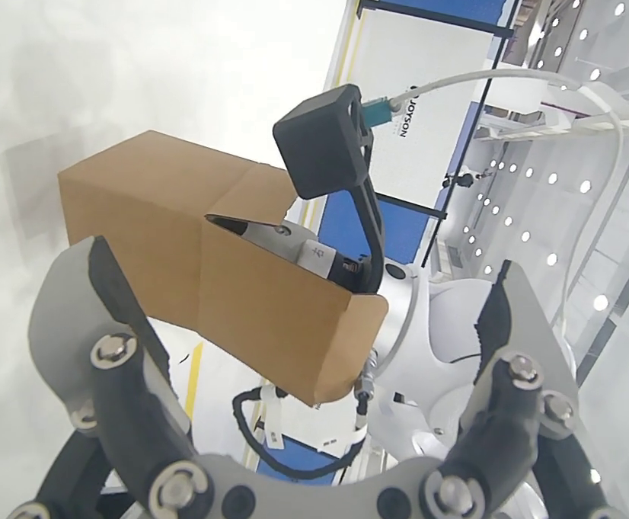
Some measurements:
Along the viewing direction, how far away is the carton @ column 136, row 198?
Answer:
176 millimeters.
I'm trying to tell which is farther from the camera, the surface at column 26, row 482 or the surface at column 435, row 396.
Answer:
The surface at column 26, row 482.
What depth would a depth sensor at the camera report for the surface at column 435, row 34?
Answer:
2659 millimeters.
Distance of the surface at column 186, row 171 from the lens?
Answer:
206 millimeters.
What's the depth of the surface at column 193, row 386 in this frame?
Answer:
2128 millimeters.
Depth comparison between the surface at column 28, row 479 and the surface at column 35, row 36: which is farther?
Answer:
The surface at column 28, row 479.
